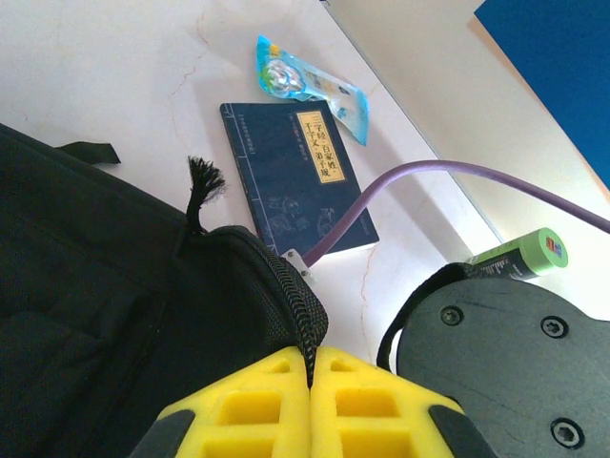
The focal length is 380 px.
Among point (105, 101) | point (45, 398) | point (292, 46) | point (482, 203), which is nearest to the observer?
point (45, 398)

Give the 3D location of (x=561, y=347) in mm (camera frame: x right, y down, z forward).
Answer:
(69, 32, 100)

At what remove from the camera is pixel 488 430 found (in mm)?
93

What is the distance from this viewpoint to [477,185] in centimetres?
63.2

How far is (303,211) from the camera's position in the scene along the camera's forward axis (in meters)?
0.386

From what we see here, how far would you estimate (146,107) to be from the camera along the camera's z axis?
360 mm

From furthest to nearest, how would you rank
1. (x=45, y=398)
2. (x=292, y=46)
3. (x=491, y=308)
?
(x=292, y=46) → (x=45, y=398) → (x=491, y=308)

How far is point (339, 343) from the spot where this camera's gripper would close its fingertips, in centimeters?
27.8

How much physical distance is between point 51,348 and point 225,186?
19.6 centimetres

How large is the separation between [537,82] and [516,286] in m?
0.526

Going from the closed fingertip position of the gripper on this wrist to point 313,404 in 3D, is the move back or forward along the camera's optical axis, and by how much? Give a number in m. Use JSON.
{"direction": "back", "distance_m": 0.028}

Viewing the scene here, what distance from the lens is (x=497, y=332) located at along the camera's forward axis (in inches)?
4.18

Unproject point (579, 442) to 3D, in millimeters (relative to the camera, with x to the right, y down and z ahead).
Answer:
(64, 51, 88)

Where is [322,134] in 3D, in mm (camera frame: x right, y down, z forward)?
(19, -108, 436)

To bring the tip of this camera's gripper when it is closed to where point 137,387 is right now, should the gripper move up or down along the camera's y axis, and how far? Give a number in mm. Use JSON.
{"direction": "down", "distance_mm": 72}

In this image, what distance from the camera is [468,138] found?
609 mm

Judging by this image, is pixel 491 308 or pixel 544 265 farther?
pixel 544 265

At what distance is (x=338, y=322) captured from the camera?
1.205ft

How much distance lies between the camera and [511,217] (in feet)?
2.029

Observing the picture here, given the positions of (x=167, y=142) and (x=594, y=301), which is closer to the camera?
(x=167, y=142)

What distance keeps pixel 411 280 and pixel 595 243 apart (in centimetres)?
33.3

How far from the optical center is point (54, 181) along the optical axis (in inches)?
9.39

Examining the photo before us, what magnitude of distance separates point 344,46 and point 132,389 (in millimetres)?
527

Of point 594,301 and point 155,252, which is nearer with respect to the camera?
point 155,252

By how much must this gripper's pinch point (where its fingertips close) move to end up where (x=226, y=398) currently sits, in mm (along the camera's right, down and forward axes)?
(-16, -4, -26)

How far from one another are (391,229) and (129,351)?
31.3 centimetres

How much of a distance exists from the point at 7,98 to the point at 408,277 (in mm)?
420
